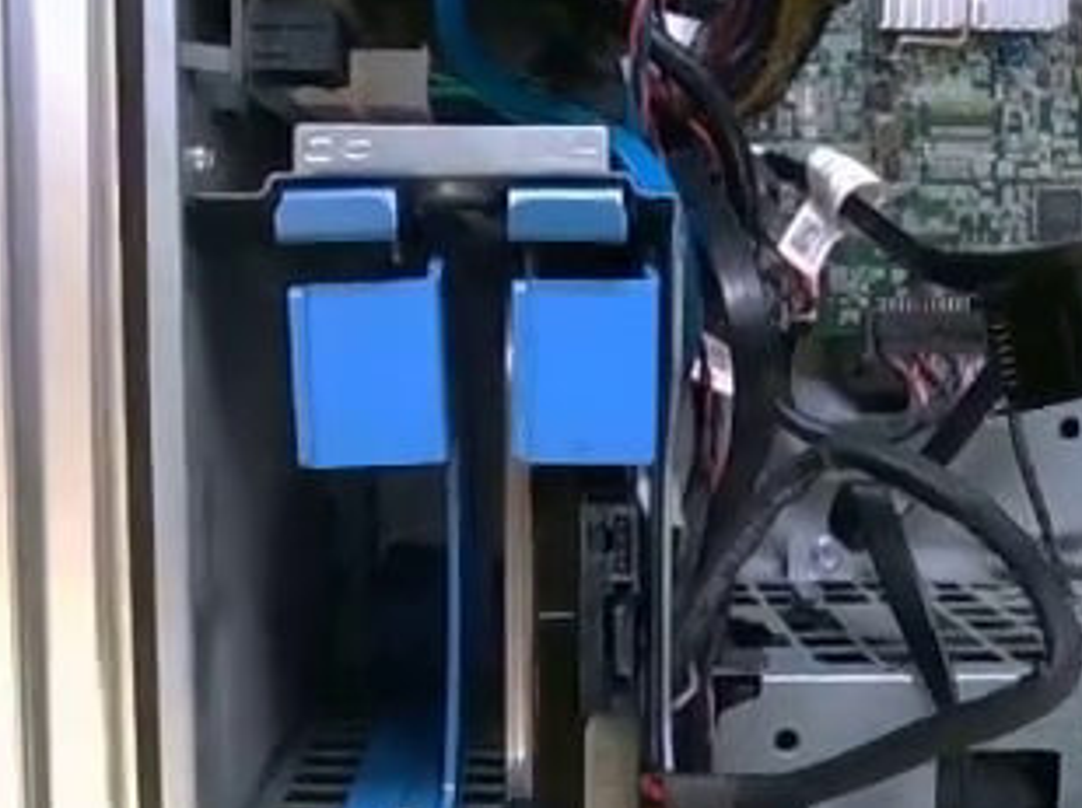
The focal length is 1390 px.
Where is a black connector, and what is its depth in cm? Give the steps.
Location: (1055, 323)
Opposite edges: (1044, 264), (1074, 400)
Apparent size = √((1074 − 1044)² + (400 − 264)²) = 139 px
Real size ≈ 1.4 cm
Depth = focal length × real size ÷ apparent size = 1390 × 1.4 ÷ 139 = 14.0 cm
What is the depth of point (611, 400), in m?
0.20
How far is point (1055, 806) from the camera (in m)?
0.27
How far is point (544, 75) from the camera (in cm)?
26.6
